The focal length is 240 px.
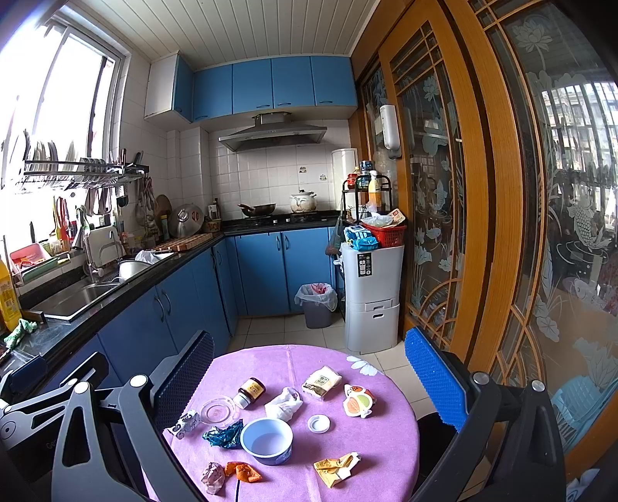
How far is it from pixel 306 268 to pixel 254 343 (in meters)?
0.718

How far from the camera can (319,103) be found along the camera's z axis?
1722 millimetres

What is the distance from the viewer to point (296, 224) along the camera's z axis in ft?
6.150

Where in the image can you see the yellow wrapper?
(336,467)

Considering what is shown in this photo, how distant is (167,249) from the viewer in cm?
114.0

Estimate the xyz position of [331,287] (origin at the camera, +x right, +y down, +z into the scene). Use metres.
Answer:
(0.174, 0.195, 1.874)

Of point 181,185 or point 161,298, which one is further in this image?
point 181,185

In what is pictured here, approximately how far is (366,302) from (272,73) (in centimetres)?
203.3

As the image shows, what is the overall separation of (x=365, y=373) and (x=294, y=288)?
4.901 feet

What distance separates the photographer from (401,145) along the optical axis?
123.4 centimetres

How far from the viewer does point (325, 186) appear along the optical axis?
90.25 inches

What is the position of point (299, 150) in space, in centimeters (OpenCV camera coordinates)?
(-9.2, -111.7, 218.0)

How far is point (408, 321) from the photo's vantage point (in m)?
1.435

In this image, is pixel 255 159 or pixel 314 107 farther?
pixel 255 159

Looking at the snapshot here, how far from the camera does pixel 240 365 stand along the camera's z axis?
1.850 feet

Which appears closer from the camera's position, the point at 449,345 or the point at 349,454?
the point at 349,454

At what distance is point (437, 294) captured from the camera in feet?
3.605

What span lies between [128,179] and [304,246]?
136.6 centimetres
